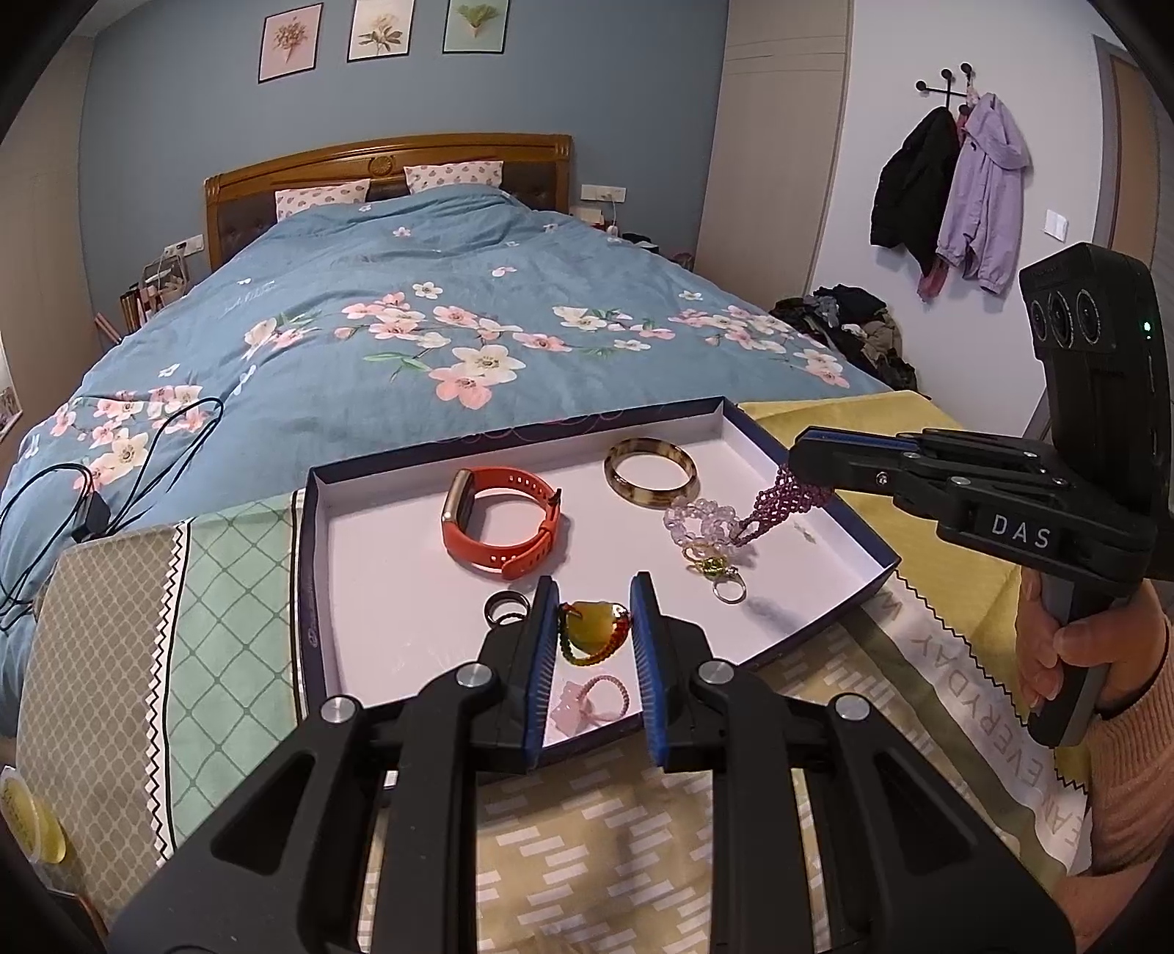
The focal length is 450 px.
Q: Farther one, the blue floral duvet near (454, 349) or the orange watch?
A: It would be the blue floral duvet.
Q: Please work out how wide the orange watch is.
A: That'd be about 6.2 centimeters.
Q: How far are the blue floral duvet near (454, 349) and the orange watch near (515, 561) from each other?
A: 42.2 centimeters
